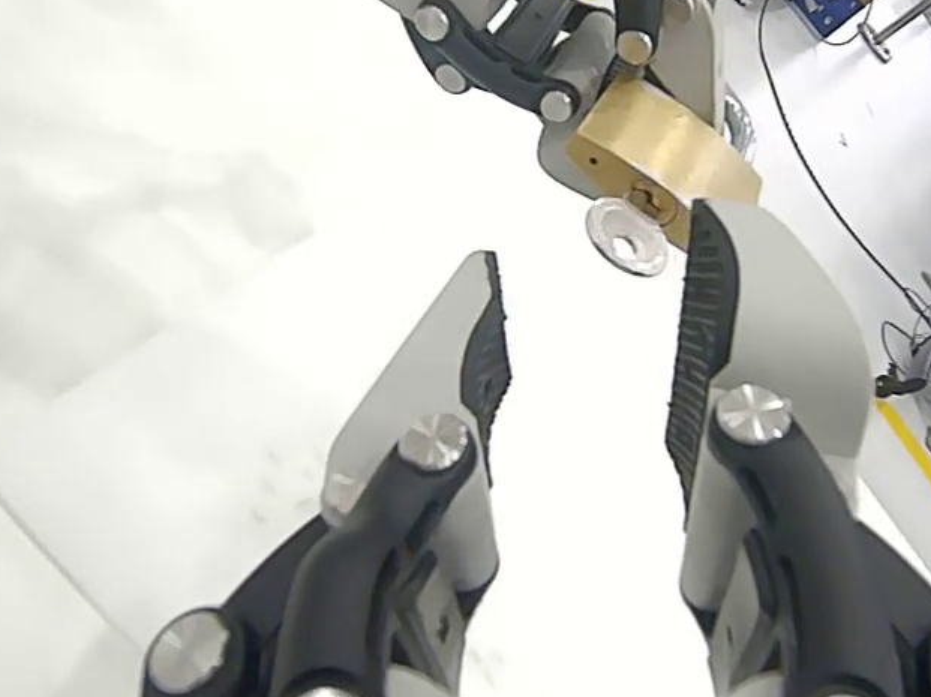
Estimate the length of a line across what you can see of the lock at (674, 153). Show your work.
Actual size ≈ 2.4 cm
Endpoints: (636, 205), (700, 119)
Apparent size = √((700 − 636)² + (205 − 119)²) = 107 px
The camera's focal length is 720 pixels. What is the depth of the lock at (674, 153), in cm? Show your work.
Depth = focal length × actual size / apparent size = 720 × 2.4 / 107 = 16.1 cm
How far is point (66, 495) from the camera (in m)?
0.246
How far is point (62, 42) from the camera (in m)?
0.319
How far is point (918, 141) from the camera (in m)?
4.114
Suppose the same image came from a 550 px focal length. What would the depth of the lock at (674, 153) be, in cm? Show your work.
Depth = focal length × actual size / apparent size = 550 × 2.4 / 107 = 12.3 cm
